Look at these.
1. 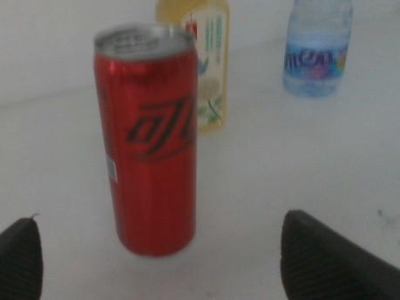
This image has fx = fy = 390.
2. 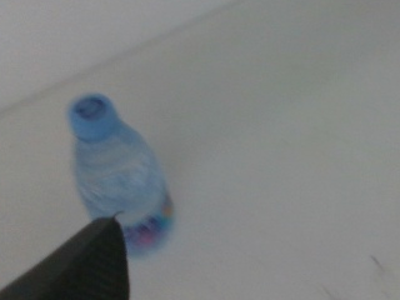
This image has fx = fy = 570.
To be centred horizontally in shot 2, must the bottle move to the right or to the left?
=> Right.
